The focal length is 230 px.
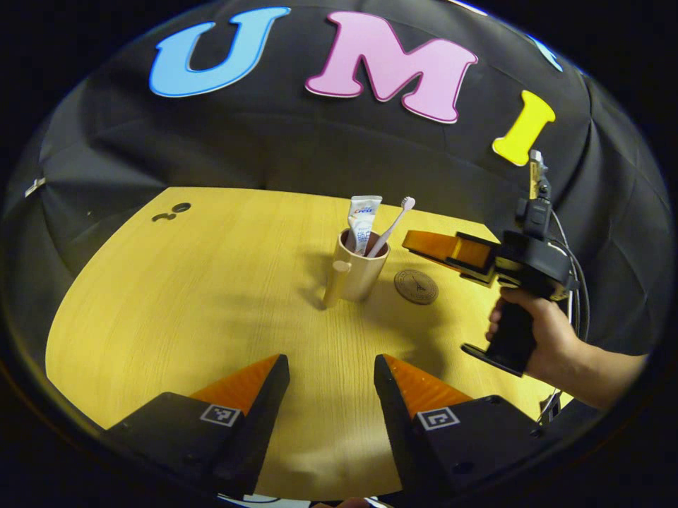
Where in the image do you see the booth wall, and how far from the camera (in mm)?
(280, 148), 480 mm

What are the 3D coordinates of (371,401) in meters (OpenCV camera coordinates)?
(0.042, 0.211, 0.227)

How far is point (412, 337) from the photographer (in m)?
0.32

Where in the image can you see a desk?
(203, 295)

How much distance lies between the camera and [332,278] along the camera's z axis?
287 mm

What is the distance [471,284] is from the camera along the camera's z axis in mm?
445

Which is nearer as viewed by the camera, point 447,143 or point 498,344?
point 498,344

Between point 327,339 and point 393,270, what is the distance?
21.1 cm

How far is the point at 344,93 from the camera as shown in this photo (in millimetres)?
360

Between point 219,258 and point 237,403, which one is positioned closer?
point 237,403

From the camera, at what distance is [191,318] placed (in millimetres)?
271

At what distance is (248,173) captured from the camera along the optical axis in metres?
0.54

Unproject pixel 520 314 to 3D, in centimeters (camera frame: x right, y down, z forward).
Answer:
(18.2, 6.7, 16.5)

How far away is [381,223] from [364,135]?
0.26m

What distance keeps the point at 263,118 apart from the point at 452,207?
24.07 inches

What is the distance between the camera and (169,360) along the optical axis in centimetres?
20.9

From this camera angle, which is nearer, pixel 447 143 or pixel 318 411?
pixel 318 411

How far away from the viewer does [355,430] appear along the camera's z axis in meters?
0.19

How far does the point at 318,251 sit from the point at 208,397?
1.228 ft
